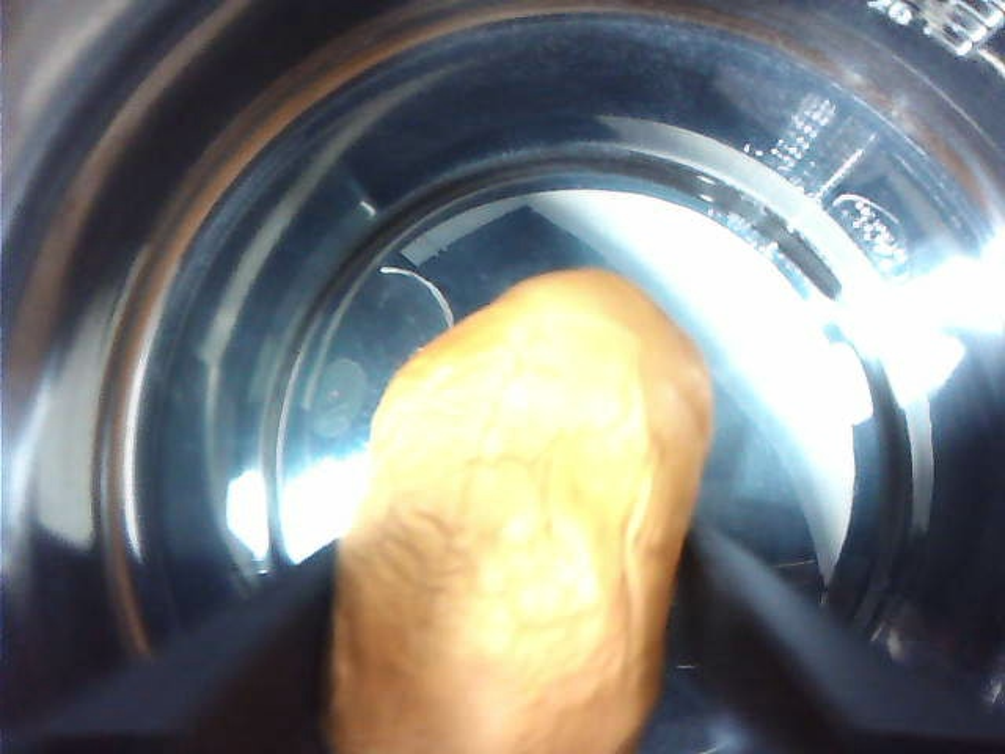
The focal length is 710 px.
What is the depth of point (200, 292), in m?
0.15
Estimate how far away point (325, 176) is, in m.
0.15
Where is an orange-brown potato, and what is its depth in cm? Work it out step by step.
Position in the image: (511, 550)
Edge pixels: (369, 491), (677, 554)
Span in the image = sqrt((677 - 369)^2 + (554 - 491)^2) = 314 px
True span ≈ 4.3 cm
Distance from the camera = focal length * true span / span in the image = 710 * 4.3 / 314 = 9.7 cm
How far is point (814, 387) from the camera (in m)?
0.15
